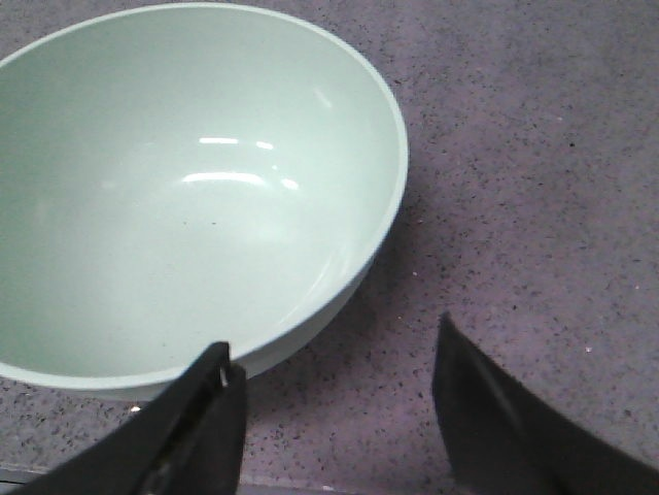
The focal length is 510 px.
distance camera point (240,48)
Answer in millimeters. Roughly 268 millimeters.
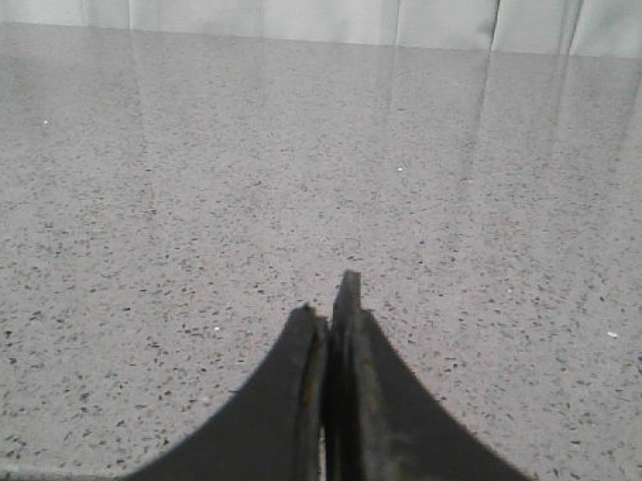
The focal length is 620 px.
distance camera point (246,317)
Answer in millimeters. Roughly 253 millimeters.
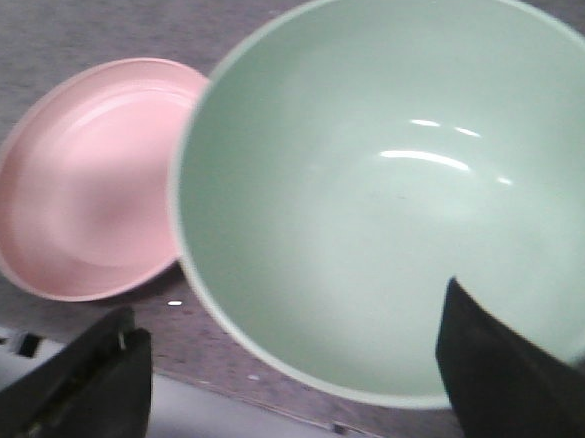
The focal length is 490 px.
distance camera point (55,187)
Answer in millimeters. Roughly 380 millimeters.
